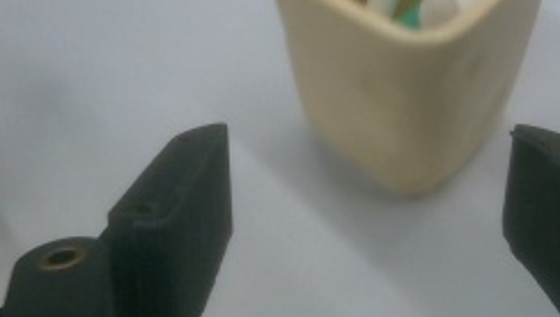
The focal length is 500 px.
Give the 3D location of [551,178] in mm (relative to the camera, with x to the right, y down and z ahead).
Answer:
(47, 3, 82)

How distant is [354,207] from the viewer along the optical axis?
0.794ft

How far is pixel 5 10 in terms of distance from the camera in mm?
366

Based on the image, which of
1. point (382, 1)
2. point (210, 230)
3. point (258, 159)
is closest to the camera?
point (210, 230)

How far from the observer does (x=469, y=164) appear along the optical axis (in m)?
0.242

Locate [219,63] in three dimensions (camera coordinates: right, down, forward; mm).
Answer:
(-36, -58, 305)

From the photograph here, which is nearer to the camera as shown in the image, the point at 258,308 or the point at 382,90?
the point at 382,90

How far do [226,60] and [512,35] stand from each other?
177 mm

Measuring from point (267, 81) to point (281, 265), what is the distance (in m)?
0.110

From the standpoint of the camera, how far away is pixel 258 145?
26.9cm

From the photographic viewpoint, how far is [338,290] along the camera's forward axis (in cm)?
22.4

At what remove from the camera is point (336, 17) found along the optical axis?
160mm

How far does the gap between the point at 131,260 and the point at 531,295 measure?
0.630 ft

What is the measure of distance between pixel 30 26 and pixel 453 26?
310 mm

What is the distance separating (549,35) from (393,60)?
0.174 m

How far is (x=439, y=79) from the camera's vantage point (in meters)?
0.157

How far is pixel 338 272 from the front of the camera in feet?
0.747

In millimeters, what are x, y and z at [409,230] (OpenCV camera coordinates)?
(61, 34, 231)

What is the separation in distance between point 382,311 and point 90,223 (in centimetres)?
15.1

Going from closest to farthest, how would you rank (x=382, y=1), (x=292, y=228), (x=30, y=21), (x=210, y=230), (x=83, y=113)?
(x=210, y=230), (x=382, y=1), (x=292, y=228), (x=83, y=113), (x=30, y=21)

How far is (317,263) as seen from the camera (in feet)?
0.759

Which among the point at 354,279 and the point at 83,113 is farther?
the point at 83,113

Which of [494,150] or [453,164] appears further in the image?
[494,150]
